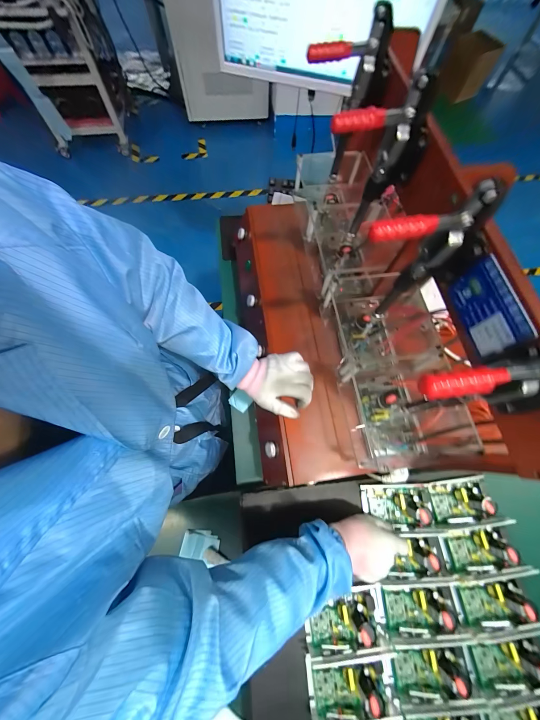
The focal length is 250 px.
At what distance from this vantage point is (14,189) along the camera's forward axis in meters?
0.19

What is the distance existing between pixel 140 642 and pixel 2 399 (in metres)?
0.22

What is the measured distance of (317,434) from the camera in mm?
464

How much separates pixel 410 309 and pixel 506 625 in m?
0.54

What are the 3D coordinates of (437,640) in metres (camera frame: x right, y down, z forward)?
(0.264, 0.442, 0.396)

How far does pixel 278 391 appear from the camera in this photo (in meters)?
0.45

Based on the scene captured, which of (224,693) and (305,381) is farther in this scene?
(305,381)

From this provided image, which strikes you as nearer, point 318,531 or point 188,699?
point 188,699

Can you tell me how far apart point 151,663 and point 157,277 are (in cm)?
38.6

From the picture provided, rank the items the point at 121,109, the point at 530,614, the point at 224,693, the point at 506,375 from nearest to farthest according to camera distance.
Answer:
the point at 506,375, the point at 224,693, the point at 530,614, the point at 121,109

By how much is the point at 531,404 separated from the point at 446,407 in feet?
0.54

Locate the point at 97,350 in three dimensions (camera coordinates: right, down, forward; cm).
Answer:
(-17.0, -0.9, 24.7)

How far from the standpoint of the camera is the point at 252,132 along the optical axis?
7.164ft

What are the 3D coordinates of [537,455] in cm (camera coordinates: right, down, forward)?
(24.6, 8.8, 23.2)

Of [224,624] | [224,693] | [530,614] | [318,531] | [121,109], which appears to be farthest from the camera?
[121,109]

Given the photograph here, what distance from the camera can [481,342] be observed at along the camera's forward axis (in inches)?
10.37

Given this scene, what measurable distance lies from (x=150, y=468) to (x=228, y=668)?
0.20 meters

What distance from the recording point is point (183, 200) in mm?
1892

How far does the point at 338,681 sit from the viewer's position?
0.40 m

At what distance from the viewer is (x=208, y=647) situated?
24.6 cm

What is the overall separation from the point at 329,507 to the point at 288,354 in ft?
1.01

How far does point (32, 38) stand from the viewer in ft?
4.75

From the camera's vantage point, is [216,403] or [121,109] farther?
[121,109]
